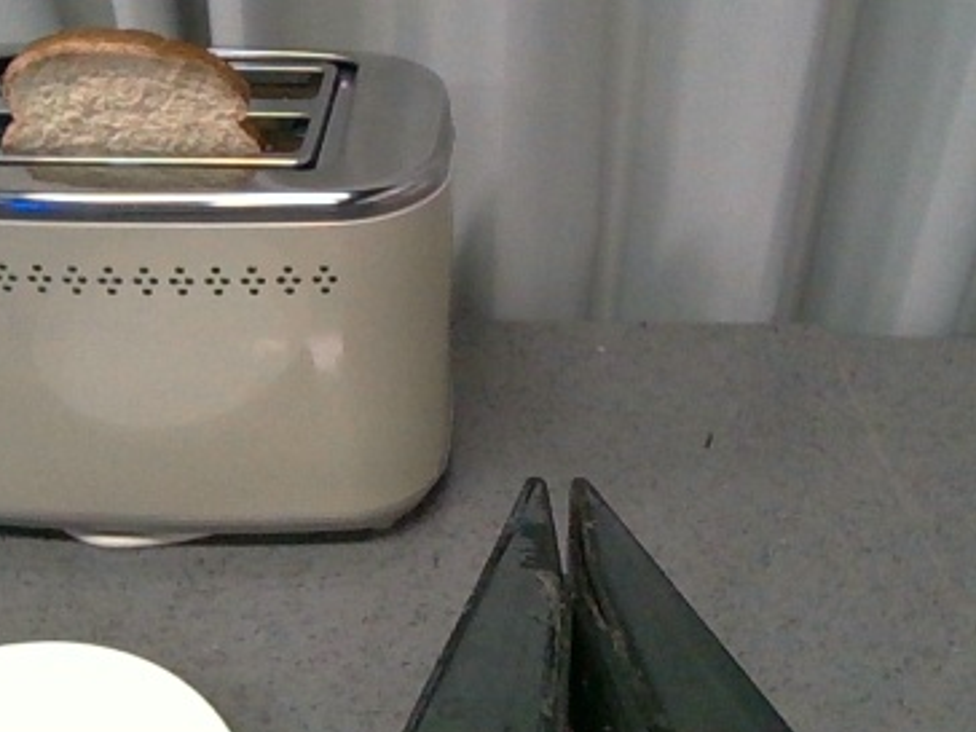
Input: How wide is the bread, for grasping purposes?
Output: 4.9 cm
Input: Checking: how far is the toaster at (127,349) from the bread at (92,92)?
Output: 9.9 cm
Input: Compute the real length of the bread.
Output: 9.3 cm
